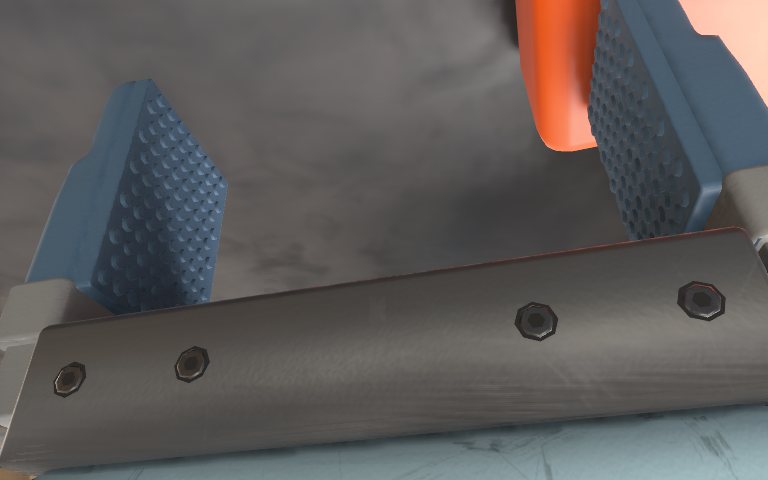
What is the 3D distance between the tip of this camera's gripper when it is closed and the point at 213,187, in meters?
0.050

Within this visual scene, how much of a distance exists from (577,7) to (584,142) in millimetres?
42

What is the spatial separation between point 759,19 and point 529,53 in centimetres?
4.8

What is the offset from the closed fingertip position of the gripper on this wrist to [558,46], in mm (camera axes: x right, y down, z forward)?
(39, -10, -7)

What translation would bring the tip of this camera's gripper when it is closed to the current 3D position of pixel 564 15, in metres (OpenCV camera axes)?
(0.038, -0.014, -0.014)

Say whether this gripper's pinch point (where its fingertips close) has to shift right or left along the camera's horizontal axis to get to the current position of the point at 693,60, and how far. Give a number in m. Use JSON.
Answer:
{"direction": "right", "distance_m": 0.050}

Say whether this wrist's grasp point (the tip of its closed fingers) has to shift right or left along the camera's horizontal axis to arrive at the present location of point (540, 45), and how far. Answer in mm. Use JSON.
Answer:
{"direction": "right", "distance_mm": 36}

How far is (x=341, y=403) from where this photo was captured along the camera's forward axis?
0.206 feet

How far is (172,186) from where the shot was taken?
120 mm

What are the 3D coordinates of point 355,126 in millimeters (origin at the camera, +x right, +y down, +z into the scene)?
(-10, -41, 195)

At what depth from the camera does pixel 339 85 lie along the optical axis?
0.588ft

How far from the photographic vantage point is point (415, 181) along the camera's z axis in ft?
0.730

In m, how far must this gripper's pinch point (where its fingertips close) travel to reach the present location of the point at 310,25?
0.049

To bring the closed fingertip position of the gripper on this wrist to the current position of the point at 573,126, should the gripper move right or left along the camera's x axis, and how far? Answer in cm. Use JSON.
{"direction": "right", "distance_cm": 4.9}

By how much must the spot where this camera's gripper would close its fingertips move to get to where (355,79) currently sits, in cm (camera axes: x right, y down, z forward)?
(-0.9, -1.9, 5.0)

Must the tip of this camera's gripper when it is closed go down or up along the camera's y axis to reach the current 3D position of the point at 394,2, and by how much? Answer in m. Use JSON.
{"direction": "up", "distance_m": 0.034}

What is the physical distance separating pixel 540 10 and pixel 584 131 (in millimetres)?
38

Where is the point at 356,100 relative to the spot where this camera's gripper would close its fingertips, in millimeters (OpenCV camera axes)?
(-9, -14, 58)

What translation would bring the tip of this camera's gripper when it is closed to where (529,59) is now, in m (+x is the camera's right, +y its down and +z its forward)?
(0.038, -0.013, 0.012)

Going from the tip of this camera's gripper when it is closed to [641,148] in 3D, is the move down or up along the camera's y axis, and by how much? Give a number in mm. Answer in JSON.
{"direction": "down", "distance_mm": 17}
